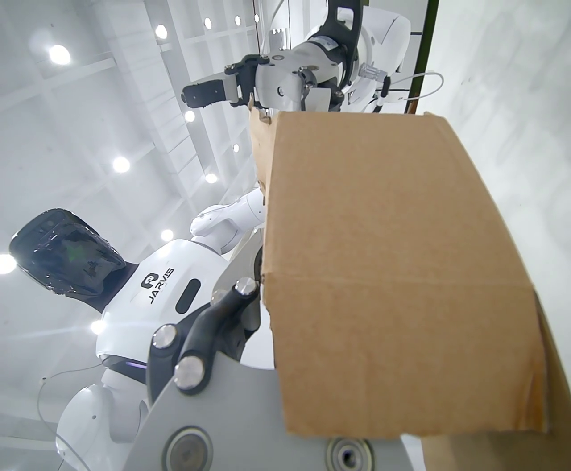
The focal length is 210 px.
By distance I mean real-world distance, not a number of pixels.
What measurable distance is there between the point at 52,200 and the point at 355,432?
14.693 feet

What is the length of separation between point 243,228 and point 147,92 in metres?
4.58

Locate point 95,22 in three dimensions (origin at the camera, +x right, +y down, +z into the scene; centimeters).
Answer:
(-296.3, -322.7, 291.7)

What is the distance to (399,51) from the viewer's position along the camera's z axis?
0.23m

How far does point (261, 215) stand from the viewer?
0.53 metres

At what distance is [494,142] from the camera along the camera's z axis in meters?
0.24

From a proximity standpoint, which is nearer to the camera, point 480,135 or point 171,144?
point 480,135

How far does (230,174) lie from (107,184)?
2804mm

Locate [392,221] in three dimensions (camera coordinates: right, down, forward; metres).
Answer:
(0.032, -0.001, 0.062)

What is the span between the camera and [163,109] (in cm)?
395.3

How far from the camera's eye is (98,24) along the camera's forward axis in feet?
9.68

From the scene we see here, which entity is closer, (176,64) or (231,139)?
(176,64)

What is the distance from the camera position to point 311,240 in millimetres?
60

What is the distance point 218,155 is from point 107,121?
7.286ft

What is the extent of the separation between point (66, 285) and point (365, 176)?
62.1cm

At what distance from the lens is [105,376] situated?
1.163ft

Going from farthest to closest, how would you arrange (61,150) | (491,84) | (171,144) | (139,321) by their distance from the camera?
(171,144) → (61,150) → (139,321) → (491,84)

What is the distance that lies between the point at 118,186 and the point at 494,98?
4.68 m

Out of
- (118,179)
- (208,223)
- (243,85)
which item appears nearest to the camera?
(243,85)

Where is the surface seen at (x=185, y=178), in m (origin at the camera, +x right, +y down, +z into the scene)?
(-2.098, -1.024, 4.522)

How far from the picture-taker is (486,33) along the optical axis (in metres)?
0.23

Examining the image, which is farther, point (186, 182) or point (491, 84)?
point (186, 182)

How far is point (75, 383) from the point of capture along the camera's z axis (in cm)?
316.7
